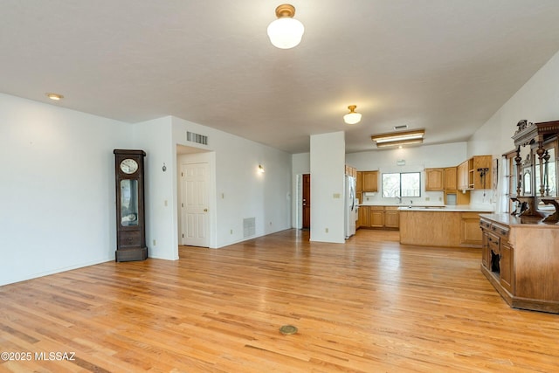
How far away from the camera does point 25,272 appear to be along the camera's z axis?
3988 mm

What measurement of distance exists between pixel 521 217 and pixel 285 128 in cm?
444

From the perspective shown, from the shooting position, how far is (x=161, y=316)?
9.00 ft

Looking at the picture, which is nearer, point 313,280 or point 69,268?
point 313,280

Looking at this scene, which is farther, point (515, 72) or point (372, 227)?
point (372, 227)

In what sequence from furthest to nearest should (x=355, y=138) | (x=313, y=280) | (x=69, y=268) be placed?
(x=355, y=138)
(x=69, y=268)
(x=313, y=280)

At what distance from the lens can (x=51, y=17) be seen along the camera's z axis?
221cm

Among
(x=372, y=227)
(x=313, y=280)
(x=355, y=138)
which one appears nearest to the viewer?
(x=313, y=280)

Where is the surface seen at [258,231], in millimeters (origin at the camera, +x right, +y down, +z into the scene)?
(-631, 1340, 7750)

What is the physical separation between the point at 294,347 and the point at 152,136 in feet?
15.8

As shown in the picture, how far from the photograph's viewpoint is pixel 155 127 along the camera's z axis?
210 inches

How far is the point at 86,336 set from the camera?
238 cm

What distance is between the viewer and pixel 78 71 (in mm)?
3182

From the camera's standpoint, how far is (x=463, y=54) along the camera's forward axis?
290cm

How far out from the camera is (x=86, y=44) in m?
2.61

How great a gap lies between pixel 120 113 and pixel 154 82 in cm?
179

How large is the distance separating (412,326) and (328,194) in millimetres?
4306

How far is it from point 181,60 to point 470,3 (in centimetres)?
280

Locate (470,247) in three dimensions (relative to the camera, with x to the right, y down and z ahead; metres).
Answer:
(4.31, 1.38, 5.93)

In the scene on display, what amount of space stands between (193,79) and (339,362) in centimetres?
351

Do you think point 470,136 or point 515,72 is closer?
point 515,72

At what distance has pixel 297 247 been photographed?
6164 mm

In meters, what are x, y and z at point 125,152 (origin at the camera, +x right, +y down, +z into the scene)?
(-2.95, -0.65, 5.02)
